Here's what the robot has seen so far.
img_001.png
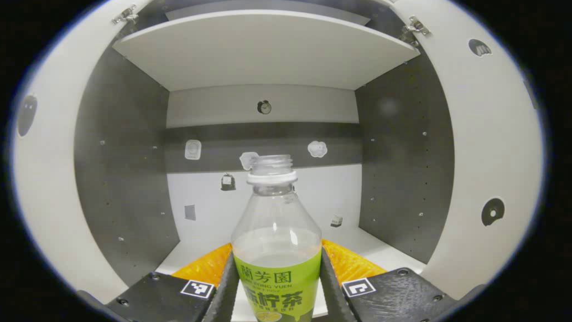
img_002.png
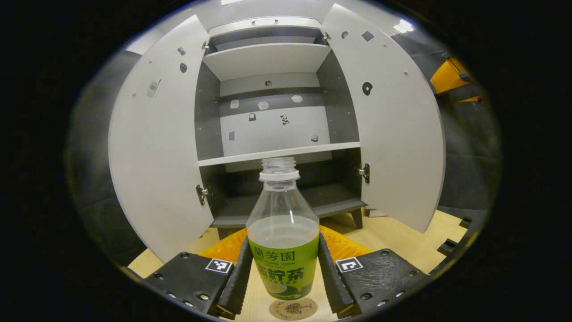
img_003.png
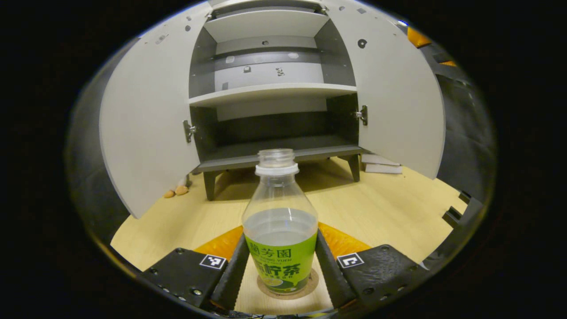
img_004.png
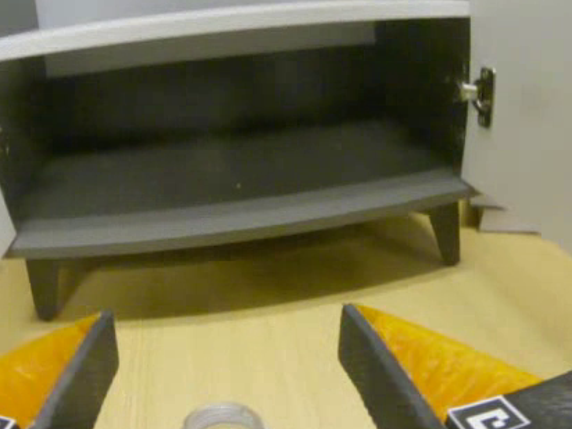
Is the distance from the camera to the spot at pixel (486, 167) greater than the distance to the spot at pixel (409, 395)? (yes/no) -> yes
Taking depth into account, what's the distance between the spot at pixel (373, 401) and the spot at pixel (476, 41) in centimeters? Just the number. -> 35.0
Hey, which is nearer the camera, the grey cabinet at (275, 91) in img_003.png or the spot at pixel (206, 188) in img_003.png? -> grey cabinet at (275, 91) in img_003.png
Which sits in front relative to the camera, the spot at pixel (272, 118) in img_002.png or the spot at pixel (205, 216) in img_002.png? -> spot at pixel (205, 216) in img_002.png
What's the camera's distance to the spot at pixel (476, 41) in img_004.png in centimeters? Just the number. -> 34.1
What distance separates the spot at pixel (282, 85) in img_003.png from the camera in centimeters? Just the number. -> 27.8
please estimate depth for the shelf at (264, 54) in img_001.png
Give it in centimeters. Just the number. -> 24.7
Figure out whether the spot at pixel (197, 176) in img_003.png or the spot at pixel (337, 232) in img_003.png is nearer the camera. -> spot at pixel (337, 232) in img_003.png
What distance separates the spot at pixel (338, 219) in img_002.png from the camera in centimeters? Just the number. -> 47.1
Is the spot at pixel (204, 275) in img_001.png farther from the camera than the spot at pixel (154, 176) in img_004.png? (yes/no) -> no
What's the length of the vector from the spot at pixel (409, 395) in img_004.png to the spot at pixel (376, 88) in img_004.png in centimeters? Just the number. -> 54.1
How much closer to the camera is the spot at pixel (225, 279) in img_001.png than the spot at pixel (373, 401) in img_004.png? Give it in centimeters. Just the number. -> 4.5
